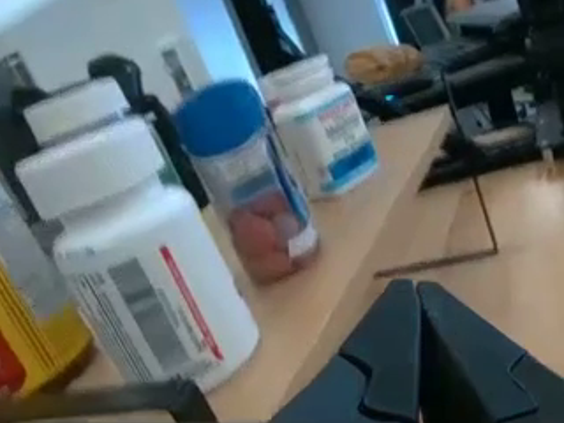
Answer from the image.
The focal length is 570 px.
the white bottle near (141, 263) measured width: 4.7 cm
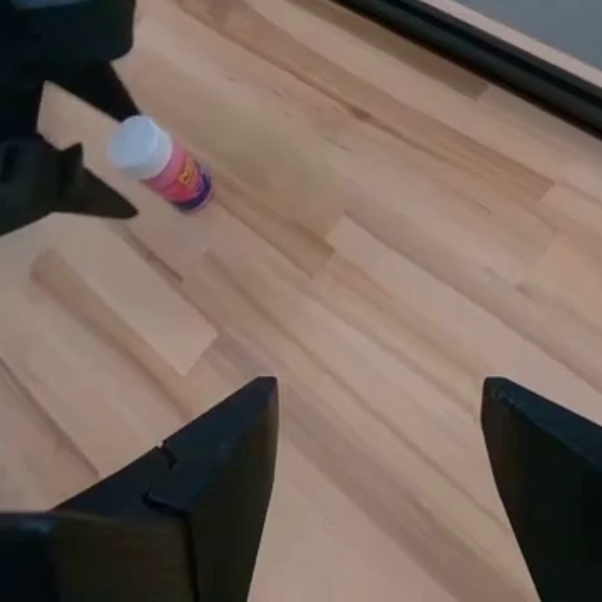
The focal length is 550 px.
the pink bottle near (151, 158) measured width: 3.5 cm
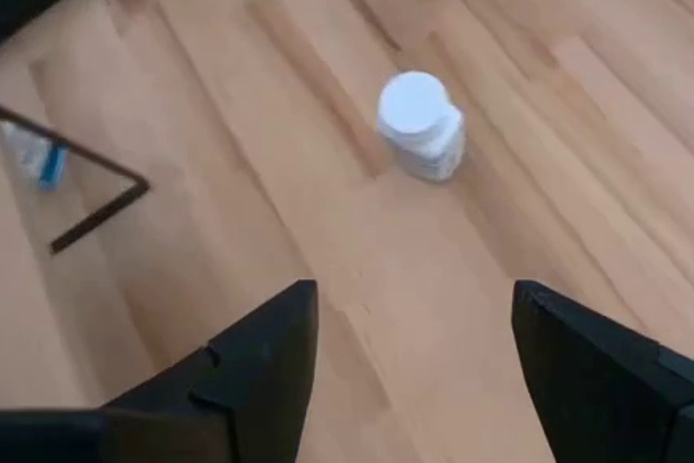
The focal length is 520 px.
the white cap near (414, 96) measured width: 4.1 cm
